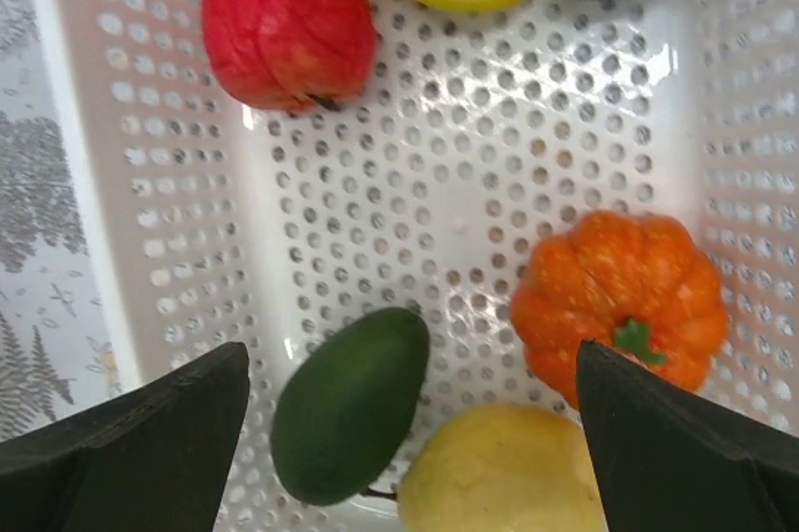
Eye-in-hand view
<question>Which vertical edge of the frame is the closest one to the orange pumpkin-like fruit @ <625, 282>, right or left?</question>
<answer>right</answer>
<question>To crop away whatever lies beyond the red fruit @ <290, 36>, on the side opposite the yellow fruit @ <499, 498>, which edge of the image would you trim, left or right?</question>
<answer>left</answer>
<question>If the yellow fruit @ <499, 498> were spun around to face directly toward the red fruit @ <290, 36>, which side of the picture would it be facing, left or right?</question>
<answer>left</answer>
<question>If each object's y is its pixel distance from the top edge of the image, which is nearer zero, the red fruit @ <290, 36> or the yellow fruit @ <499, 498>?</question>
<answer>the red fruit</answer>
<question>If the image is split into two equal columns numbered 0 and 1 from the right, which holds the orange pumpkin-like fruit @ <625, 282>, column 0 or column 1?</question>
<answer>column 0</answer>
